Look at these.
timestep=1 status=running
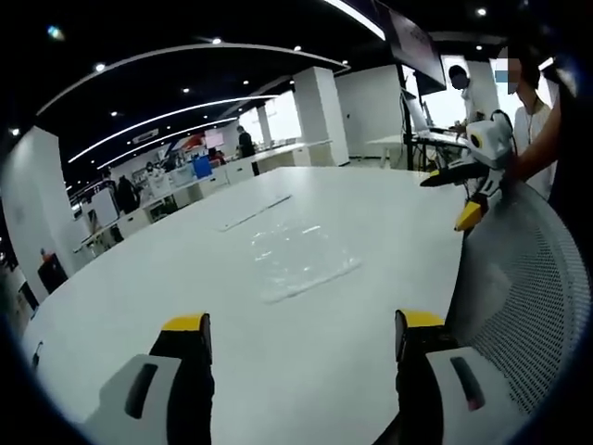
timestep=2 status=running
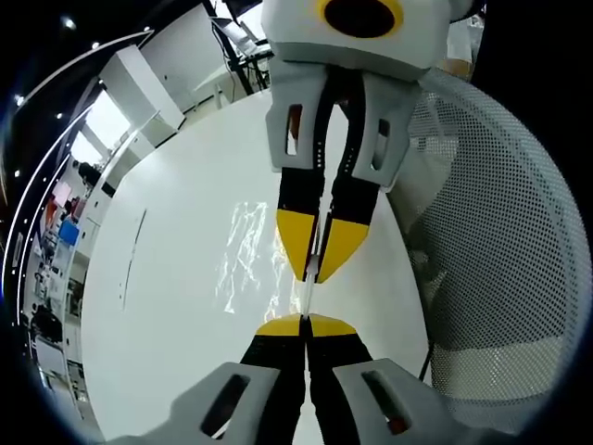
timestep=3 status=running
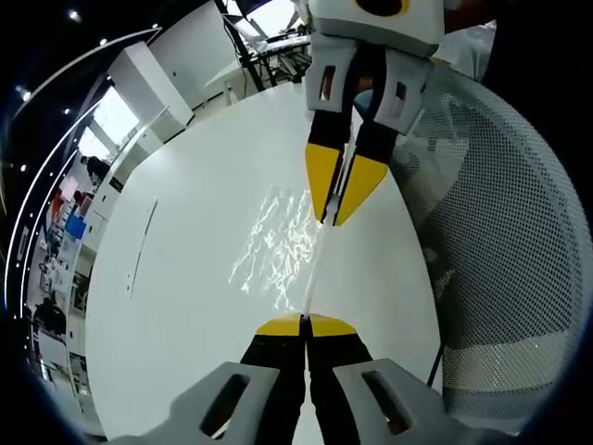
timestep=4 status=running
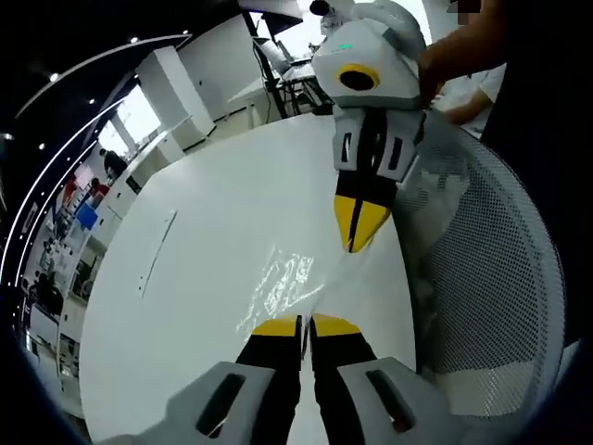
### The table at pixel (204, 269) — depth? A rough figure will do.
0.4 meters.

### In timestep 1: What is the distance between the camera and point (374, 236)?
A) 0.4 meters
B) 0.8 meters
A

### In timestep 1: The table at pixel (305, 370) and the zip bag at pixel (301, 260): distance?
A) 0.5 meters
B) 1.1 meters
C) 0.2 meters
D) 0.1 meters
C

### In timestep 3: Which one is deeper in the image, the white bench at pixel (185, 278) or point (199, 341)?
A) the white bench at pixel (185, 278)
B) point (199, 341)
A

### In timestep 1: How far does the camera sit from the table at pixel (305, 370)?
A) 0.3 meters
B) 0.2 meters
B

